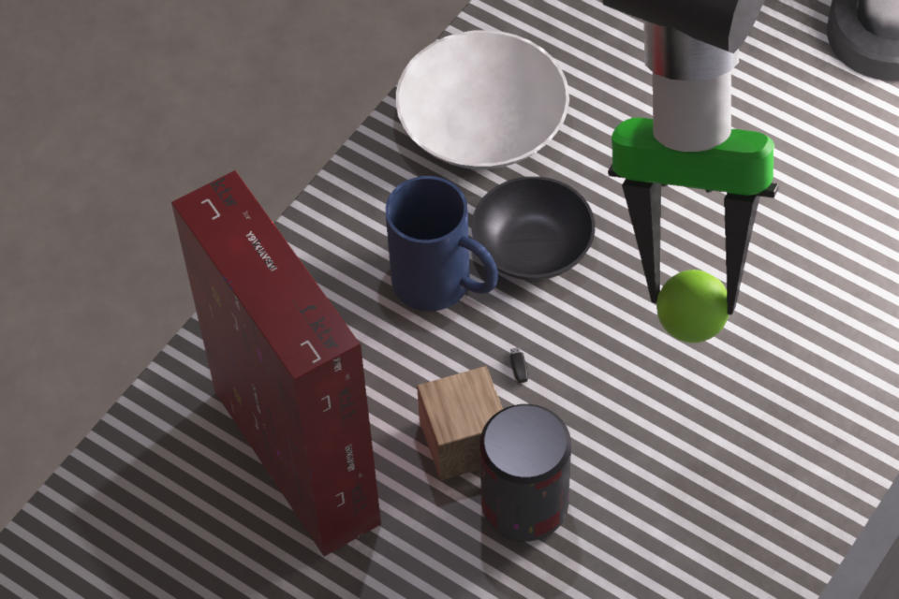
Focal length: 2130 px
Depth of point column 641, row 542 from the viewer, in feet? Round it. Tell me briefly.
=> About 6 feet from the camera.
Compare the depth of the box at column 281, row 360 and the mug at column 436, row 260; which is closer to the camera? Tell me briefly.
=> The box, it seems.
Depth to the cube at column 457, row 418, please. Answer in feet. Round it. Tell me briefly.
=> The camera is 6 feet from the cube at column 457, row 418.
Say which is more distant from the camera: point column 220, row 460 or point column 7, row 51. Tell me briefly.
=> Point column 7, row 51, by depth.
